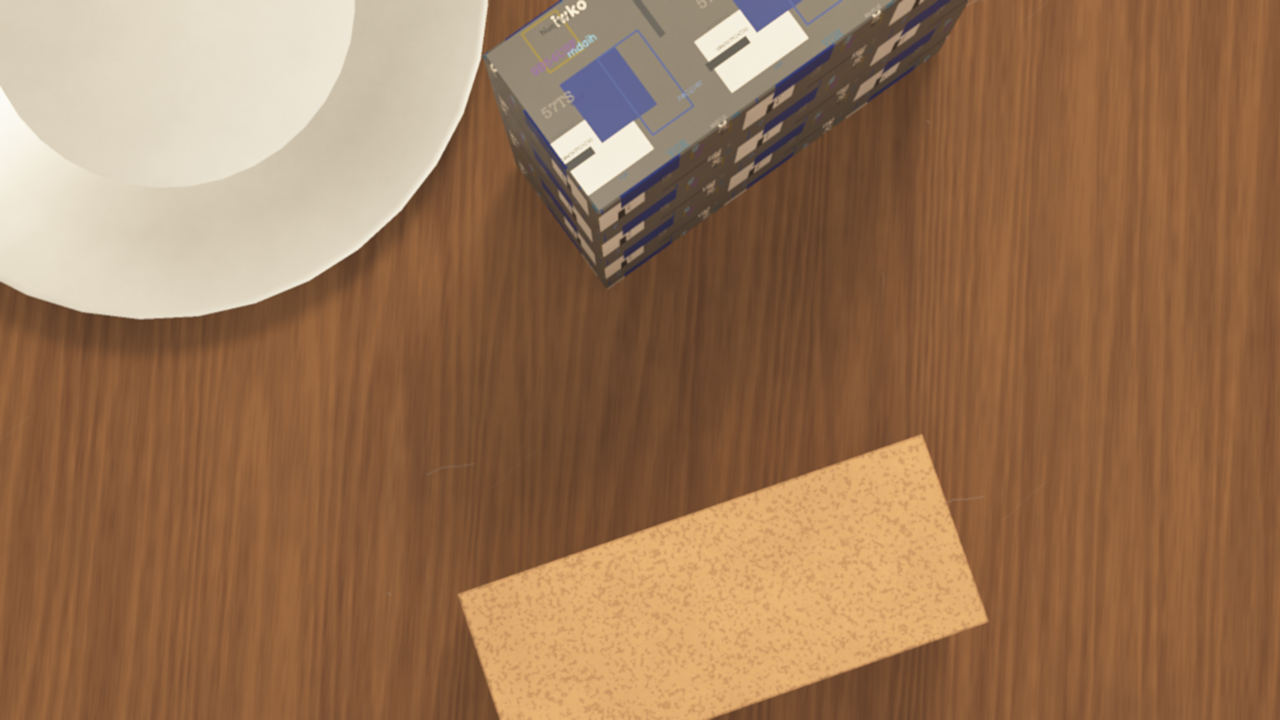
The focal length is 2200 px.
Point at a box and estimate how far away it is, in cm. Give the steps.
Position in the image: (732, 599)
Edges: (490, 688), (955, 528)
Apparent size = √((955 − 490)² + (688 − 528)²) = 492 px
Physical size ≈ 18.0 cm
Depth = focal length × physical size / apparent size = 2200 × 18.0 / 492 = 80.5 cm
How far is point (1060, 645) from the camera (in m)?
0.899
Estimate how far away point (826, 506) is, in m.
0.807
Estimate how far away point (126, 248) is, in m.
0.901
